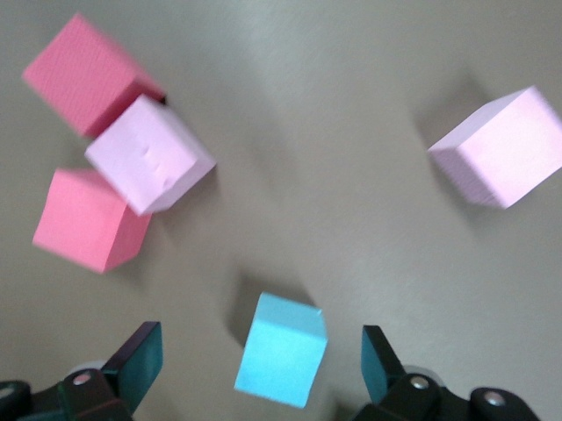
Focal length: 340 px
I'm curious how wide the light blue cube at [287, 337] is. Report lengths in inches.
2.3 inches
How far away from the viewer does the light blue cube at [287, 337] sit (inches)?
10.4 inches
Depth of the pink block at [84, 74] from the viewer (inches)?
9.5 inches
